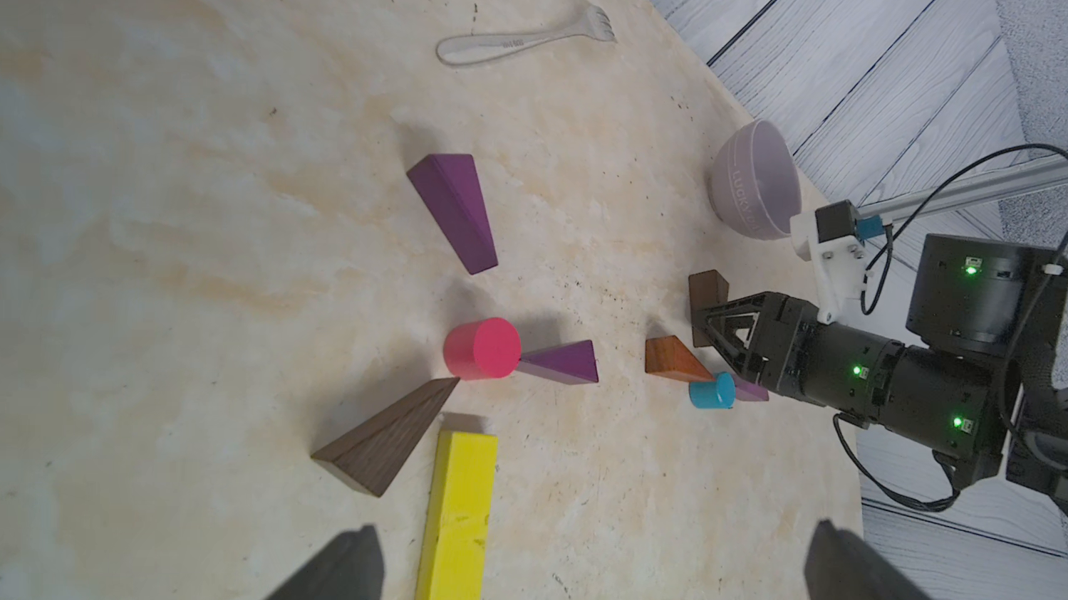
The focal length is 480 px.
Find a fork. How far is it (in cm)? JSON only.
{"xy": [467, 48], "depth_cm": 30.5}
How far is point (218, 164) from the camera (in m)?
0.202
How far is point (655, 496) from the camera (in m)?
0.366
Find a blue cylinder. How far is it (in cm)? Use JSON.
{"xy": [709, 395], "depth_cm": 40.0}
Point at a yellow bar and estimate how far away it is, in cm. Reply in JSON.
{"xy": [462, 475], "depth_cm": 24.1}
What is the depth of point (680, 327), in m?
0.426
